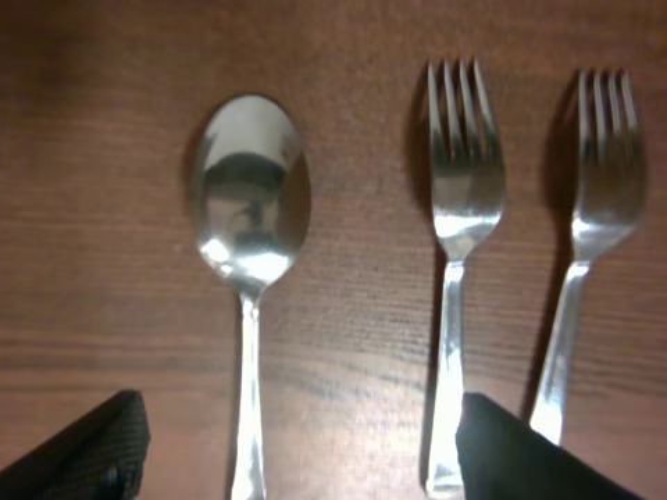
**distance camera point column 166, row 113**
About 0.149 m.

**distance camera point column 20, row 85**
About 0.139 m.

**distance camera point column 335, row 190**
About 0.167 m.

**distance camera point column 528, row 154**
About 0.177 m.

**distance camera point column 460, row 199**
About 0.162 m.

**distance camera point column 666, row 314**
About 0.209 m.

